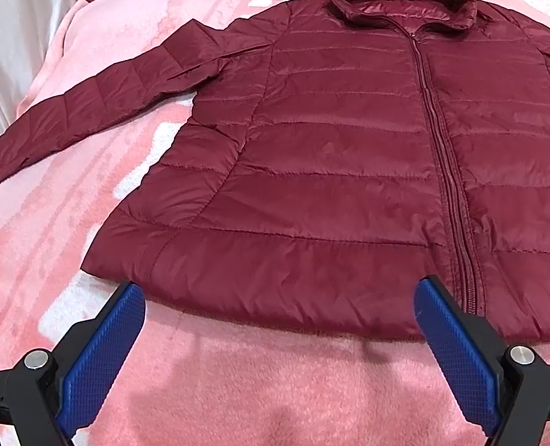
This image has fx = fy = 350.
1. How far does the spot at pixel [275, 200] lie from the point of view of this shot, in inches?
Around 10 in.
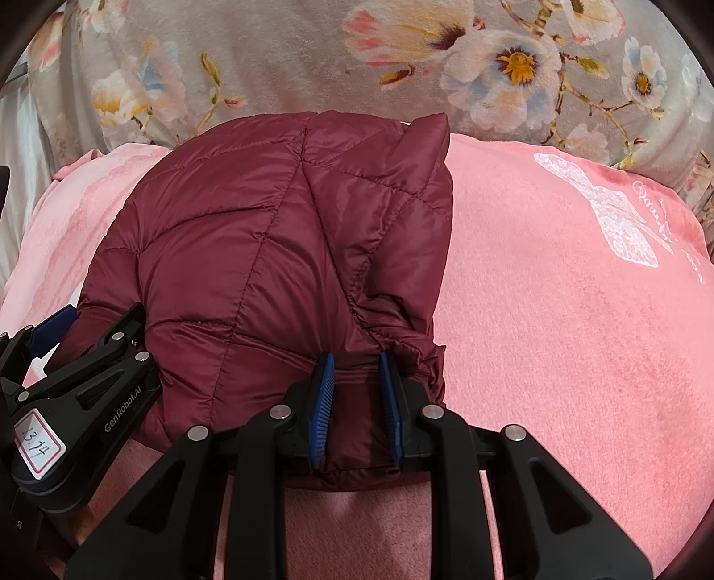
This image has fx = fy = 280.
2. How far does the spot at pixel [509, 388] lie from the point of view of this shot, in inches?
Around 5 in.
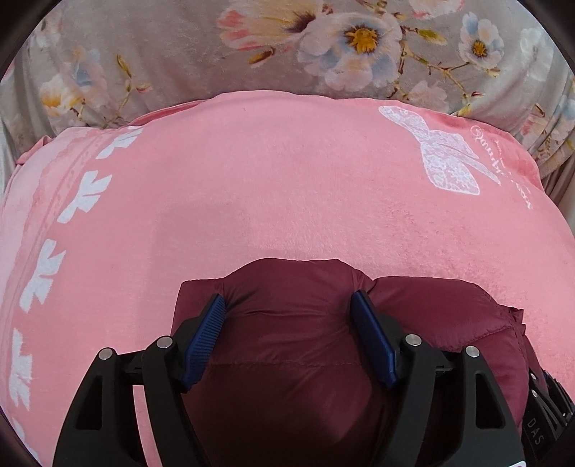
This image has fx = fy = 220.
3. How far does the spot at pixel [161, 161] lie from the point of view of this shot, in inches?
Around 11 in.
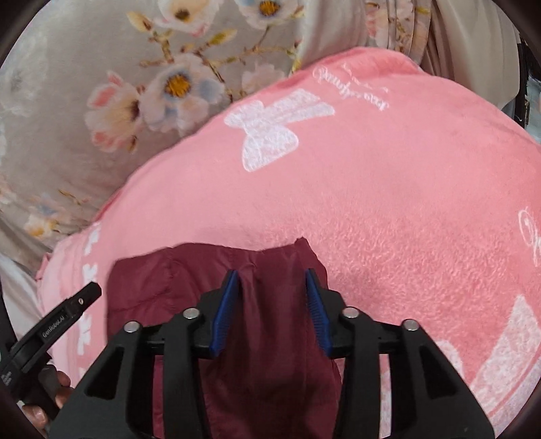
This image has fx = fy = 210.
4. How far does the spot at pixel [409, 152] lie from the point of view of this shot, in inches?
Around 9 in.
